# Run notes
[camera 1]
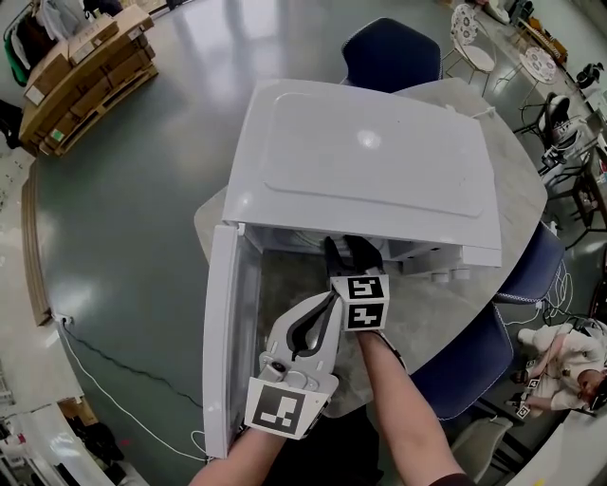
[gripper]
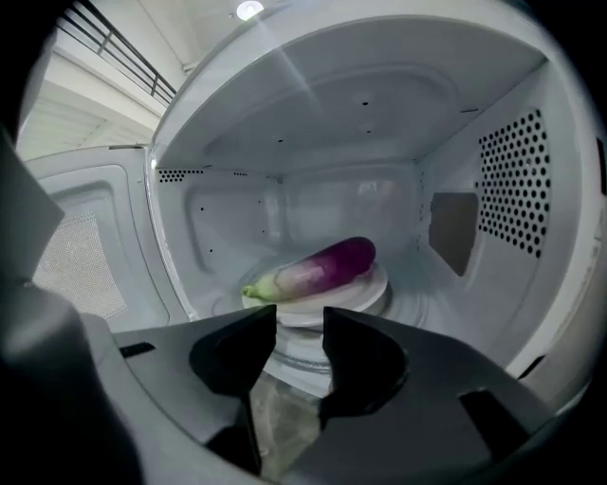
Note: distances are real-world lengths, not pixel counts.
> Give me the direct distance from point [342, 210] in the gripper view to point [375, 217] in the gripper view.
6.9 cm
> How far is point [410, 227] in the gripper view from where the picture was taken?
22.6 cm
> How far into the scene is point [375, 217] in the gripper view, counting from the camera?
25.3 cm
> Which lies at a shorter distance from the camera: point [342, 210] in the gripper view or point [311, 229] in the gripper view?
point [342, 210] in the gripper view
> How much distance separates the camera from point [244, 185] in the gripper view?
24.1 cm
